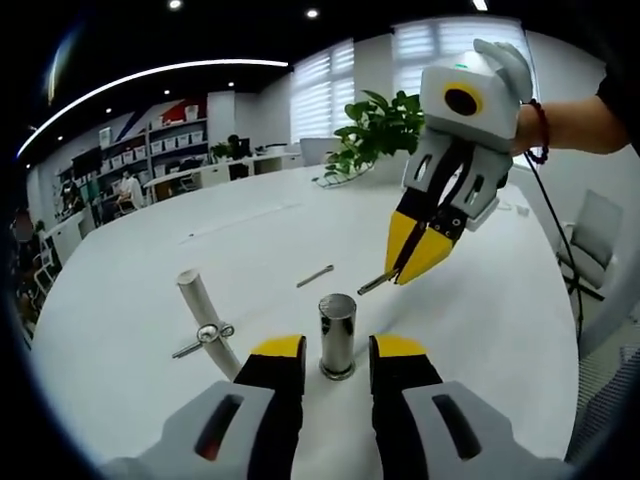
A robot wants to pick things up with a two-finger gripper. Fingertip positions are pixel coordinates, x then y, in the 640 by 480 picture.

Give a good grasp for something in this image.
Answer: [[303, 340], [370, 340]]

